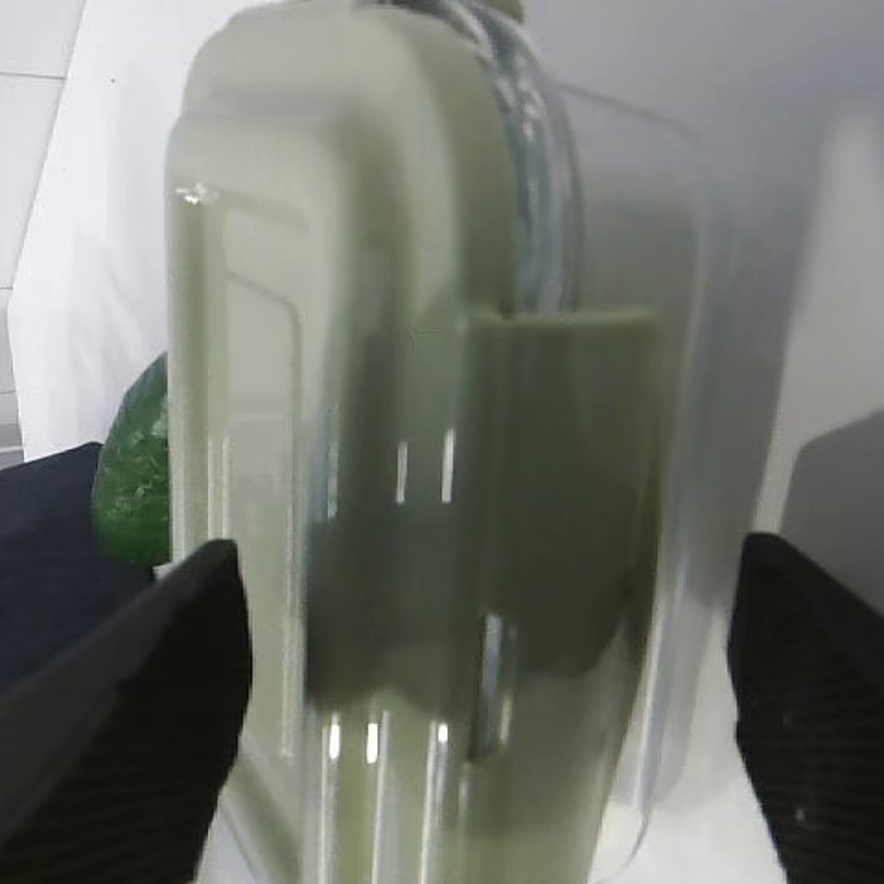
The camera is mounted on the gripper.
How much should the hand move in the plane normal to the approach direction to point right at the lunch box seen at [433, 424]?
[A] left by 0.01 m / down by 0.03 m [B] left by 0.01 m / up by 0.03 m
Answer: [B] left by 0.01 m / up by 0.03 m
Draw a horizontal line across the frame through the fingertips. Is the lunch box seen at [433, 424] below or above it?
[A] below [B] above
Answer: [B] above
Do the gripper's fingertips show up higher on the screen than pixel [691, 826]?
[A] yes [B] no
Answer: [A] yes
